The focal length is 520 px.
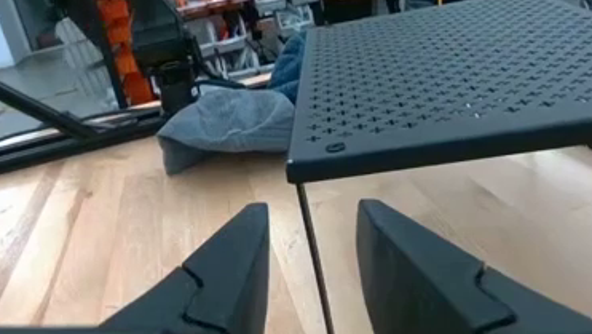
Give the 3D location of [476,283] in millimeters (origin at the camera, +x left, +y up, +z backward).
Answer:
(-24, -15, -71)

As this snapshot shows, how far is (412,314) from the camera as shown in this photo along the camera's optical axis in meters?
0.08

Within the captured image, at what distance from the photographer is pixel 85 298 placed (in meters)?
0.42

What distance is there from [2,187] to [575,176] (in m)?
0.69

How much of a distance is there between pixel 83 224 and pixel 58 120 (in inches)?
10.51

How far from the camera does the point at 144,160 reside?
687 millimetres

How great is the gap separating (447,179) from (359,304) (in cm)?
17.8

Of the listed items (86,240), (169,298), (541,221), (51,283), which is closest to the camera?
(169,298)

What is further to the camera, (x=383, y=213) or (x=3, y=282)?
(x=3, y=282)

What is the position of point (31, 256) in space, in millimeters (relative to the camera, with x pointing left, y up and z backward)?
(264, -89, -501)

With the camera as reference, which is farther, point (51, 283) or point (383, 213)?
point (51, 283)

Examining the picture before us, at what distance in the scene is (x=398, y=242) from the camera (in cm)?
8.5

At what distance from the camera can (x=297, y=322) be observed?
1.118 feet

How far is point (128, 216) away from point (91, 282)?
0.11 meters

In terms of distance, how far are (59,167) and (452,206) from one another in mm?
555

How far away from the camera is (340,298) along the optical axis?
35.5 centimetres

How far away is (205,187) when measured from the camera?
57.1 centimetres

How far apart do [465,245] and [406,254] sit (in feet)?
1.08

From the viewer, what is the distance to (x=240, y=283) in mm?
69

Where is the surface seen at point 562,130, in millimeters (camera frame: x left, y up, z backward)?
(-95, 14, -190)

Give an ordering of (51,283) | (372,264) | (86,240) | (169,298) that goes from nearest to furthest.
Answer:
(169,298) < (372,264) < (51,283) < (86,240)

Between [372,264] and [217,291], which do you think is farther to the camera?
[372,264]

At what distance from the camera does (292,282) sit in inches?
14.85
